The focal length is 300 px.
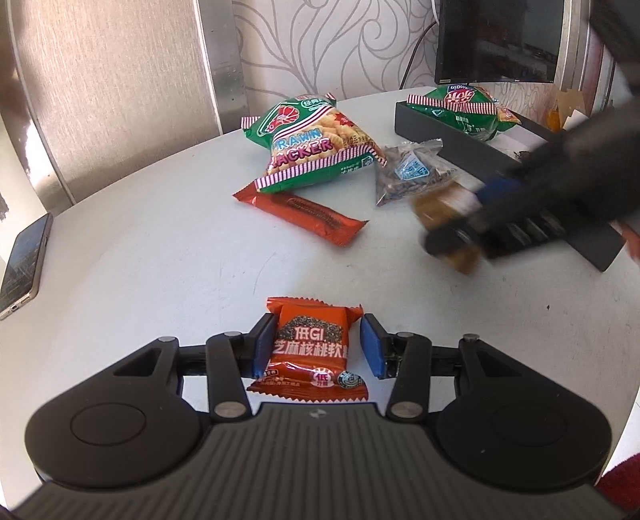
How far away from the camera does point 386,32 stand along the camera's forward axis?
524 mm

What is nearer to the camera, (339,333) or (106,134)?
(339,333)

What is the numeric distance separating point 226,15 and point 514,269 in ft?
1.556

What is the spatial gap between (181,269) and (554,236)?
23.5cm

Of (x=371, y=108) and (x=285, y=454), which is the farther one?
(x=371, y=108)

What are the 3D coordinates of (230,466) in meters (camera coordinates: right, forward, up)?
(-0.015, 0.040, -0.037)

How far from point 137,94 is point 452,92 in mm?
427

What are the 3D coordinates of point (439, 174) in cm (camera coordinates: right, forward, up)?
(10.1, 23.1, 6.4)

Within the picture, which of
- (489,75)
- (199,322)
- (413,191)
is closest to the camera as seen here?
(199,322)

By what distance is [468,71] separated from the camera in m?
0.604

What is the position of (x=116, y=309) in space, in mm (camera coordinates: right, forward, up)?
(-157, 189, -45)

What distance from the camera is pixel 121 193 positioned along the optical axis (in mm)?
308

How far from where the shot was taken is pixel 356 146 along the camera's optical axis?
239mm

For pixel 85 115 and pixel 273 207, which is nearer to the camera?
pixel 273 207

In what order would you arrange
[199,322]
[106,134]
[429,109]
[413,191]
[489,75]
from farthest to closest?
[489,75] → [106,134] → [429,109] → [413,191] → [199,322]

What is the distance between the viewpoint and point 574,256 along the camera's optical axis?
194 mm

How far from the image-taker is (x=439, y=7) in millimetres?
476

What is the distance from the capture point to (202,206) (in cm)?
27.0

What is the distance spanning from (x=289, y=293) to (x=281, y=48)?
0.479 metres

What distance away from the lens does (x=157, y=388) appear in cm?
6.2

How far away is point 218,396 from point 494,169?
29.8 cm

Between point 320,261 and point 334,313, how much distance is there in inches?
2.55

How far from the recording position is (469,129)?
0.919 feet
